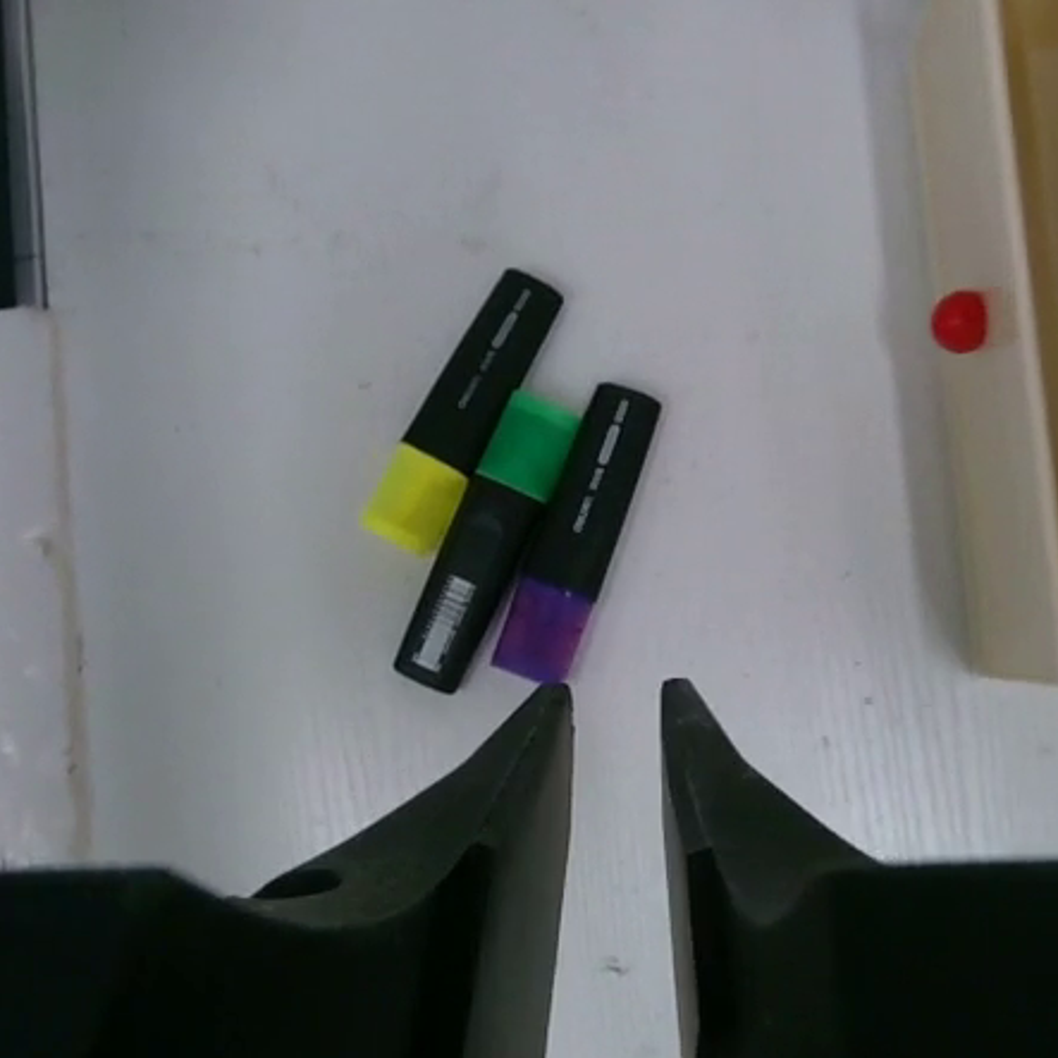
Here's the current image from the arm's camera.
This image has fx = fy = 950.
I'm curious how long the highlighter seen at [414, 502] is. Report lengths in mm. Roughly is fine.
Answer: 102 mm.
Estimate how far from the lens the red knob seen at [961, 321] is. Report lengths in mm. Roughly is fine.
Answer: 282 mm.
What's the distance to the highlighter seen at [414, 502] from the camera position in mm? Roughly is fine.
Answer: 315 mm.
